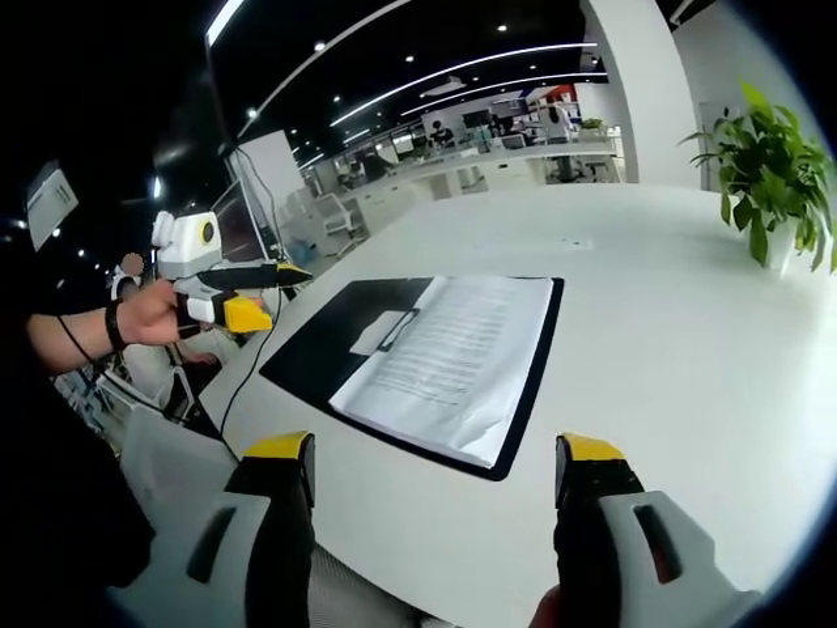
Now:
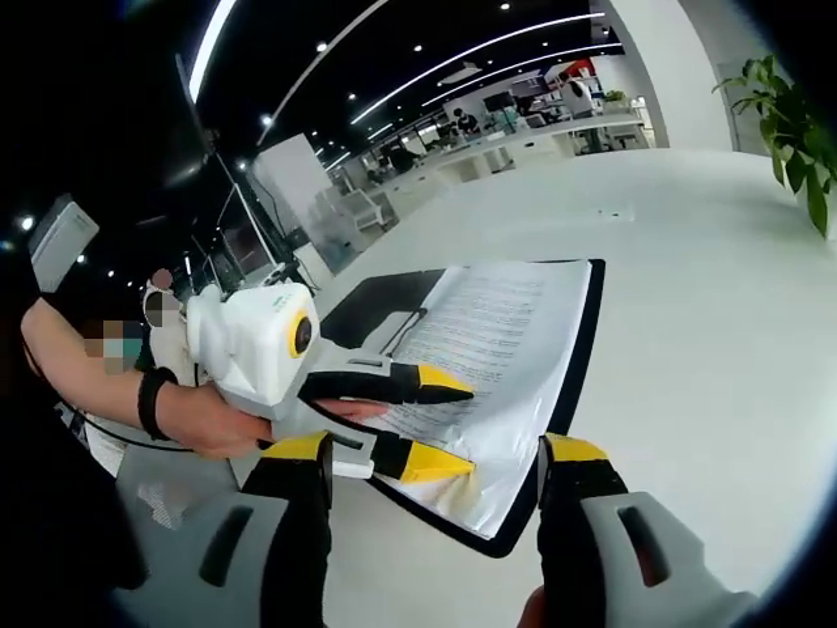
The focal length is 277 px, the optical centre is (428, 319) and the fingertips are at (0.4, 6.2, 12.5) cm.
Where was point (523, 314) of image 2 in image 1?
[498, 319]
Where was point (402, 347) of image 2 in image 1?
[401, 339]
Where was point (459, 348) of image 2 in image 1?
[449, 341]
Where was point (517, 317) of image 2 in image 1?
[493, 321]
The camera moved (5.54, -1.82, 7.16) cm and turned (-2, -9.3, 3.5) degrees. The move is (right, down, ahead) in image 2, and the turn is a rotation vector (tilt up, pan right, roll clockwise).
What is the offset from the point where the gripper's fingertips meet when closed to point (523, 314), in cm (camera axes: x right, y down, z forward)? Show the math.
Match in image 1: (498, 319)
Lens distortion: too large to triangulate
Depth by eye ≈ 26.8 cm
Right of the camera ≈ 9.6 cm
Down from the camera ≈ -0.5 cm
Offset = (right, down, depth) − fingertips = (9.6, -0.5, 26.8) − (0.4, 6.2, 12.5) = (9.2, -6.7, 14.3) cm
Would closing now pinch that exact spot? no
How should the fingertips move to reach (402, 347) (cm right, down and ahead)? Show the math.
Match in image 1: (401, 339)
Lens distortion: small
Corrected for the turn = (401, 339) rotated by (2, 9.3, -3.5) degrees = (447, 329)
Disparity in x = 447 − 402 = 45 px
Pixels from centre = 447 − 428 = 19 px
Depth = (focal length × move right − pixels from centre × move ahead) / disparity = (277 × 5.54 − 19 × 7.16) / 45 = (1534.58 − 136.04) / 45 = 1398.54 / 45 = 31.1 cm
Right of the camera = (x − centre x) × depth / focal length = (402 − 428) × 31.1 / 277 = -2.9 cm
Down from the camera = (y − centre y) × depth / focal length = (347 − 319) × 31.1 / 277 = 3.1 cm
Offset = (right, down, depth) − fingertips = (-2.9, 3.1, 31.1) − (0.4, 6.2, 12.5) = (-3.3, -3.1, 18.6) cm
Would closing now pinch that exact spot? no
